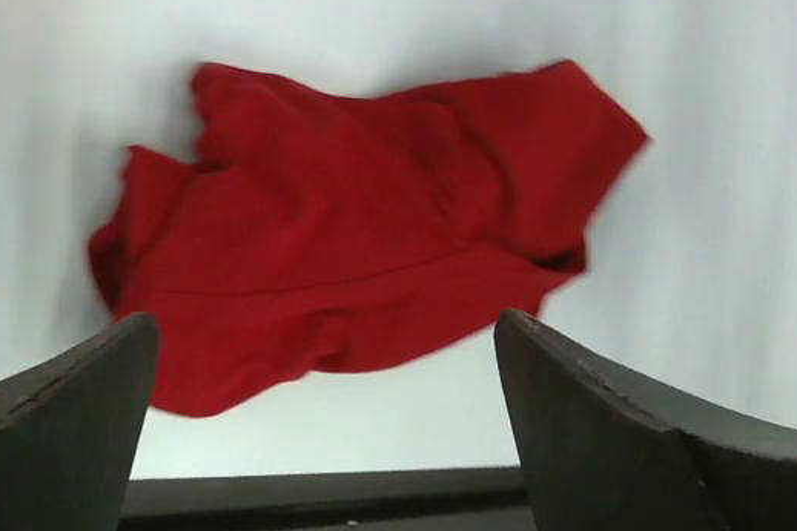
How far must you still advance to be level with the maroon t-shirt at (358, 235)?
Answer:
Roughly 16.5 centimeters ahead of the tips.
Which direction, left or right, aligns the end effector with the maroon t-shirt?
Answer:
Right.
